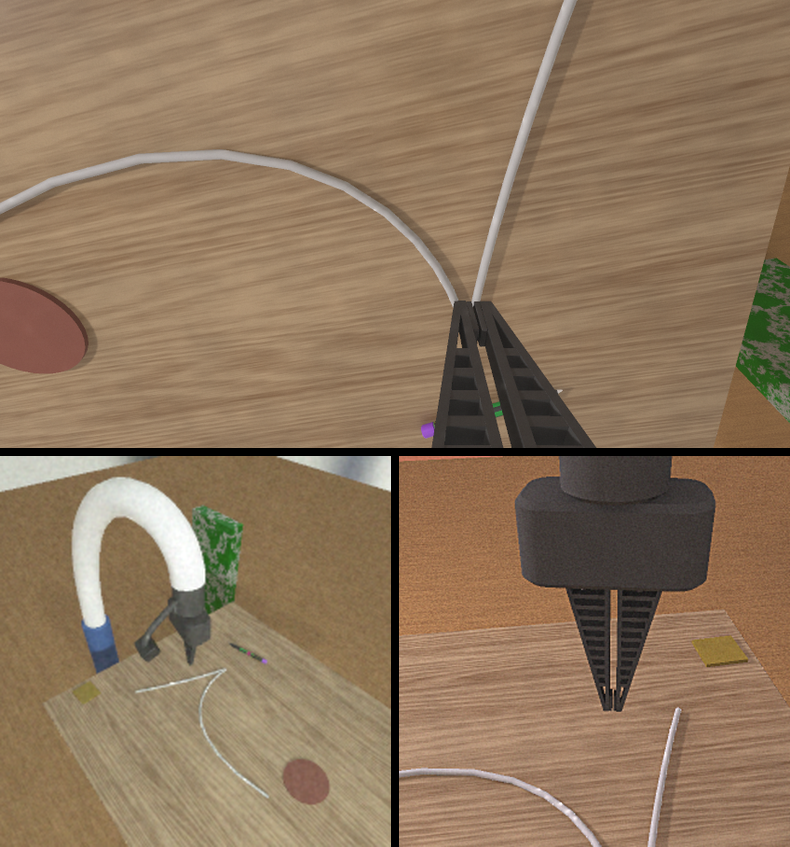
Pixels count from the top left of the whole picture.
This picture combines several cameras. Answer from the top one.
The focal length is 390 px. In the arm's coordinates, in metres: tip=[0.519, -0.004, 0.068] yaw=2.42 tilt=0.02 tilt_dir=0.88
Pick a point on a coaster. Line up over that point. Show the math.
Coaster: at (38, 330)
Where the gripper would land: (441, 188)
Offset right in the image ≈ -0.312 m
Offset up in the image ≈ -0.122 m
Image right, in the arm's axes = (cos(yaw), sin(yaw)) = (cos(2.42), sin(2.42)) = (-0.751, 0.661)
Image up, in the arm's axes = (-sin(yaw), cos(yaw)) = (-0.661, -0.751)
Move = offset right × image right + offset up × image up = -0.312 × (-0.751, 0.661) + (-0.122) × (-0.661, -0.751) = (0.315, -0.115) m
New position = tip + move = (0.519, -0.004) + (0.315, -0.115) = (0.834, -0.119) m
Distance to move = √(0.315² + (-0.115)²) = 0.335 m
Lined up before the move (within 0.02 m)? 0.335 ≥ 0.02, so no
